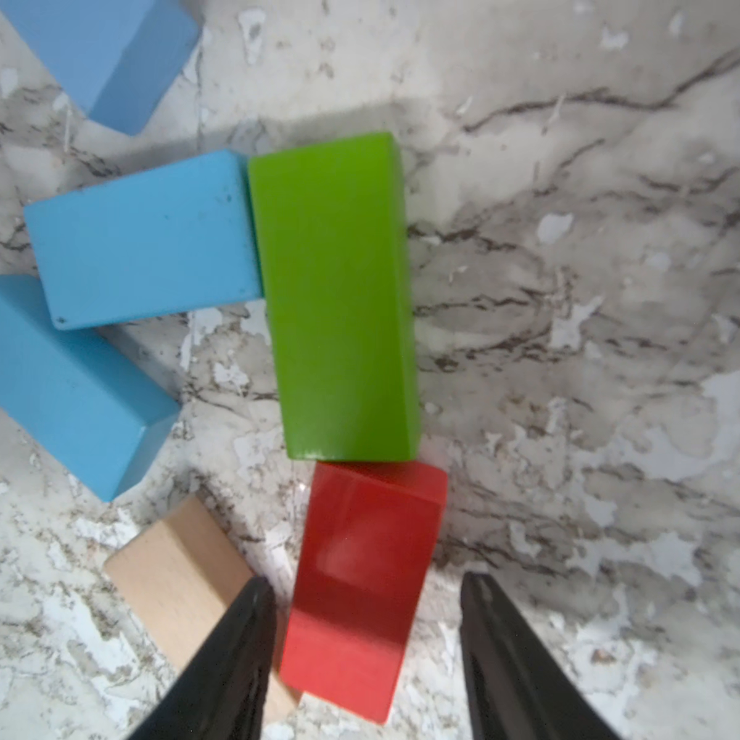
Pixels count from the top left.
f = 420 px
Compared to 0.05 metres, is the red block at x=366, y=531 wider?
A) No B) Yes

A) No

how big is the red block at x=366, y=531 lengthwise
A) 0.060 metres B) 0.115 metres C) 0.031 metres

A) 0.060 metres

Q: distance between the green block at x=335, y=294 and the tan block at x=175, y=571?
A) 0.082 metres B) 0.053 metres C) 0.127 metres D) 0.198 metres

A) 0.082 metres

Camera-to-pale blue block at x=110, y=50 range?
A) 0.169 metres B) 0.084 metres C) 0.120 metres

B) 0.084 metres

